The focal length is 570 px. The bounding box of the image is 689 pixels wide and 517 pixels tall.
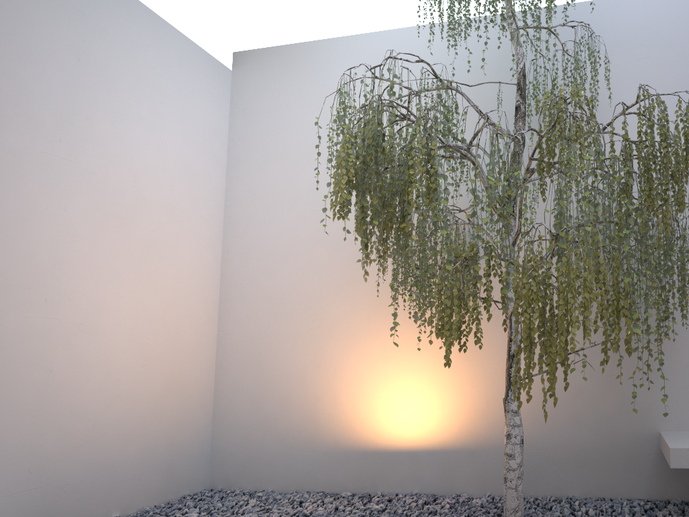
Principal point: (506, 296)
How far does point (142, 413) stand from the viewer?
358 centimetres

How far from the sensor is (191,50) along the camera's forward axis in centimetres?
408

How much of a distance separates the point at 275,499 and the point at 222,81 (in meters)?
3.17

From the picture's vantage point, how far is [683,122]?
266 cm

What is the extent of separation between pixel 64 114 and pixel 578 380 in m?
3.37

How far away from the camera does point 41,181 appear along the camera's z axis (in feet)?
9.78

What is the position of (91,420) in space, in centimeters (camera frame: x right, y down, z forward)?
(-234, 71, 323)

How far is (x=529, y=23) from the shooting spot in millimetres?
4057

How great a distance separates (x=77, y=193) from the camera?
3181 millimetres

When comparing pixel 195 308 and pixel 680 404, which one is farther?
pixel 195 308

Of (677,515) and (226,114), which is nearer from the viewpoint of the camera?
(677,515)

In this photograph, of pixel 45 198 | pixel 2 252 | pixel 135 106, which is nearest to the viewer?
pixel 2 252

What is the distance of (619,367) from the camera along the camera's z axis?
3.66 meters

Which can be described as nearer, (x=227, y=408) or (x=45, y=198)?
(x=45, y=198)

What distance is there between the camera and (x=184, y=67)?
401 cm

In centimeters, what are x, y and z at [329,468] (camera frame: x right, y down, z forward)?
(-120, 120, 397)

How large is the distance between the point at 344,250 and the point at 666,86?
2506 millimetres

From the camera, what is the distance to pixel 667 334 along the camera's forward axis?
10.0 ft

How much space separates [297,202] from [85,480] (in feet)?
7.18

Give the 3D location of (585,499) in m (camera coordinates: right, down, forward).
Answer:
(0.54, 1.27, 3.55)

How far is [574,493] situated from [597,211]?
2.00m

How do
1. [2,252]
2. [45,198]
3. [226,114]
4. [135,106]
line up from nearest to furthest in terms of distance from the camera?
[2,252]
[45,198]
[135,106]
[226,114]

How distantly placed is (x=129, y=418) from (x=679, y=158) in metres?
3.54
